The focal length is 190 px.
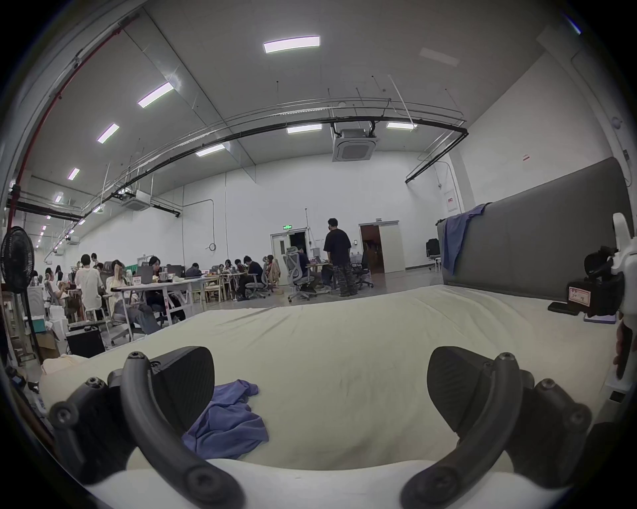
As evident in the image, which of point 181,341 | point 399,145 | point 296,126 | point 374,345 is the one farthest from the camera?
point 399,145

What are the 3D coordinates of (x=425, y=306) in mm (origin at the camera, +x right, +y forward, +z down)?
(573, 891, 274)

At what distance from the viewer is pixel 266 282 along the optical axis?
500.3 cm

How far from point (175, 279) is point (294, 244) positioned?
5.916 metres

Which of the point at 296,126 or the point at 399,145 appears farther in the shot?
the point at 399,145

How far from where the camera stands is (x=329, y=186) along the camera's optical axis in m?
7.408

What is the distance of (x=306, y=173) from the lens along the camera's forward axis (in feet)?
24.385

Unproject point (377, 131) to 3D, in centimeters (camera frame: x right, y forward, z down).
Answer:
(217.8, 585.2, -461.0)

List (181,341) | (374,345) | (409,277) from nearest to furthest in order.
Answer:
(374,345), (181,341), (409,277)

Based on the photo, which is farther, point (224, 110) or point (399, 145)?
point (399, 145)

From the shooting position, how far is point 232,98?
3.484 m

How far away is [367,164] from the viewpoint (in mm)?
7388

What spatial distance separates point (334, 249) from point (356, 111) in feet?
14.100

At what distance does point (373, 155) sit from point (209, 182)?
7572mm

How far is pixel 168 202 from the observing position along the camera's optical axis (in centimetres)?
742.5

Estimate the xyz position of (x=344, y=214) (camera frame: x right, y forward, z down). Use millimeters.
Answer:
(1038, 7377, -1631)

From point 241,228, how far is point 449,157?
365.52 inches

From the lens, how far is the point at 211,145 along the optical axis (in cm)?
347.6

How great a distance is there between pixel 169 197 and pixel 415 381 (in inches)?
439.23

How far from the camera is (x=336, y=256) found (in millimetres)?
3872

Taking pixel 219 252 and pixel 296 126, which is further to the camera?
pixel 219 252

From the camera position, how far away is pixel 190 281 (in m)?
1.646

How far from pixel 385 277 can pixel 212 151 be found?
769.3cm
